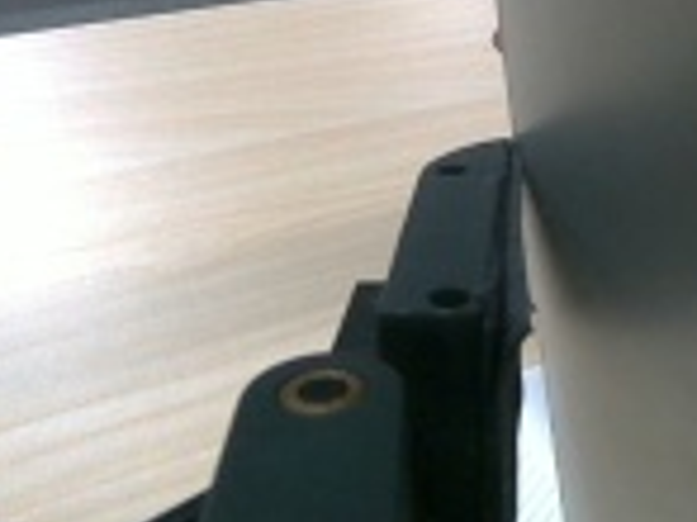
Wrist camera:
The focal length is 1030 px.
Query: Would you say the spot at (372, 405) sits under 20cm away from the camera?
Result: yes
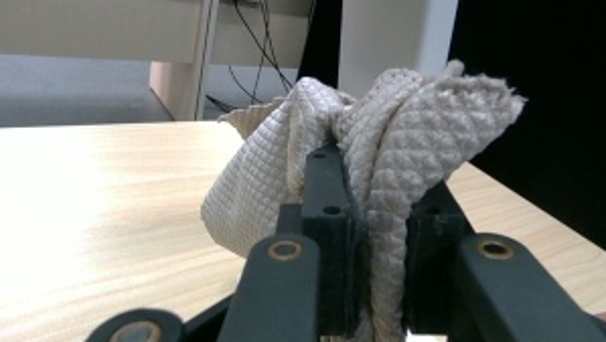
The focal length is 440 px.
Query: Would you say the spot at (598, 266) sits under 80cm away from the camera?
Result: yes
